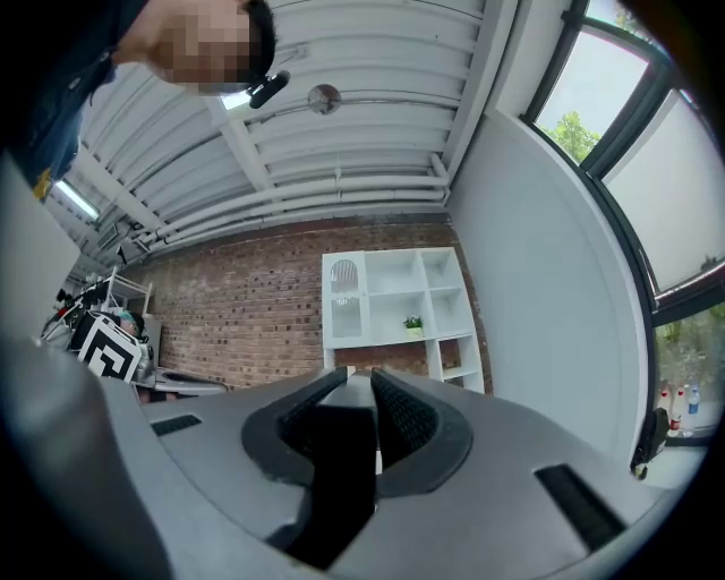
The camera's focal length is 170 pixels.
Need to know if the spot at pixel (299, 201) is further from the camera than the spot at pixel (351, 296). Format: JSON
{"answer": true}

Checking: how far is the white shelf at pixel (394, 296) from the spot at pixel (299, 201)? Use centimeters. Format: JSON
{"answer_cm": 121}

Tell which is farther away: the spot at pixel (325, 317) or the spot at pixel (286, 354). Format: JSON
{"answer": "spot at pixel (286, 354)"}

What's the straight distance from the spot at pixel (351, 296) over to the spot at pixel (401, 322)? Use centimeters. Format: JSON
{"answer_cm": 47}

